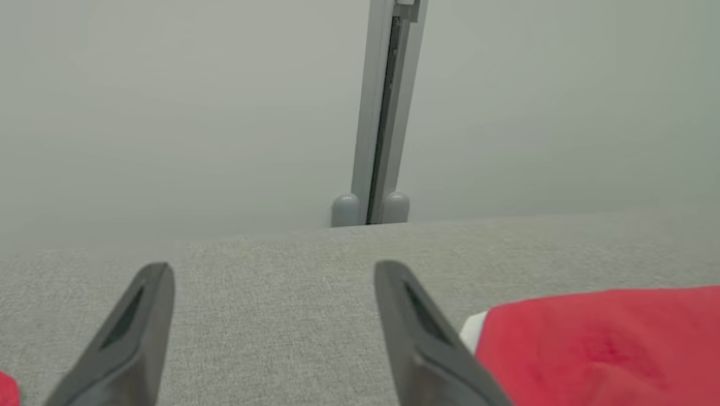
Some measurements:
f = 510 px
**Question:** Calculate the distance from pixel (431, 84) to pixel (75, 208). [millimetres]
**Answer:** Close to 492 millimetres.

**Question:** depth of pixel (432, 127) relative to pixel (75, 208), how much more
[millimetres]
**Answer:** Roughly 99 millimetres farther from the camera.

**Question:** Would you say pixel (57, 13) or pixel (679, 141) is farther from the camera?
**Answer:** Farther: pixel (679, 141)

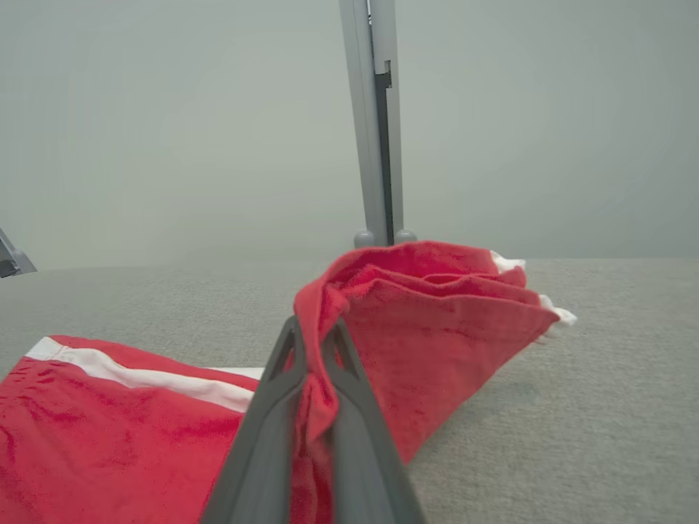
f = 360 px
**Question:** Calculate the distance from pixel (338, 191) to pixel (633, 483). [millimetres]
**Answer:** Close to 559 millimetres.

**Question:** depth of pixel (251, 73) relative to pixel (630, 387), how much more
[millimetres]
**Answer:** Roughly 376 millimetres farther from the camera.

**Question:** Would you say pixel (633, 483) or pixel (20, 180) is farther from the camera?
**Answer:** Farther: pixel (20, 180)

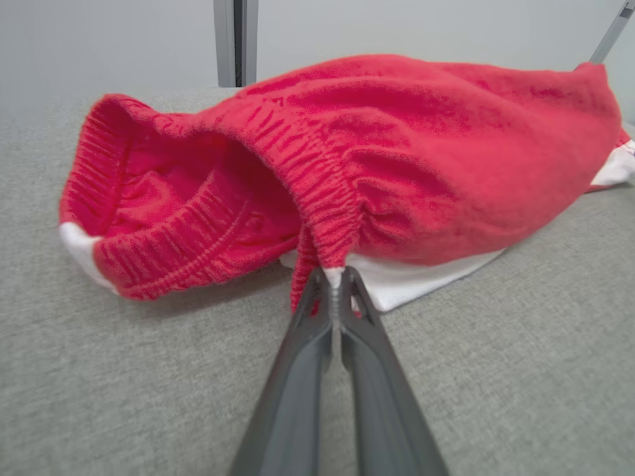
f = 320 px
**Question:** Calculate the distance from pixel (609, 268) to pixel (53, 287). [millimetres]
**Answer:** Close to 244 millimetres.

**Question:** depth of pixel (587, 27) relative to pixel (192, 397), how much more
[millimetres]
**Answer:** Roughly 712 millimetres farther from the camera.

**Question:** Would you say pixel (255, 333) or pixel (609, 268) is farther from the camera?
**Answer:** Farther: pixel (609, 268)

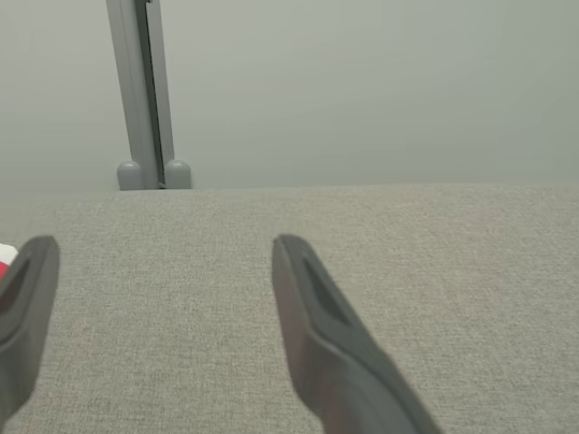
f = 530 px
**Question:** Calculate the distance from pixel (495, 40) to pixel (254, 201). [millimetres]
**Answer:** Close to 435 millimetres.

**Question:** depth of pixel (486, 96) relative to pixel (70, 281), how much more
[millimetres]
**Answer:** Roughly 427 millimetres farther from the camera.

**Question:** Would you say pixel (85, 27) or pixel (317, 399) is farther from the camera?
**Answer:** Farther: pixel (85, 27)

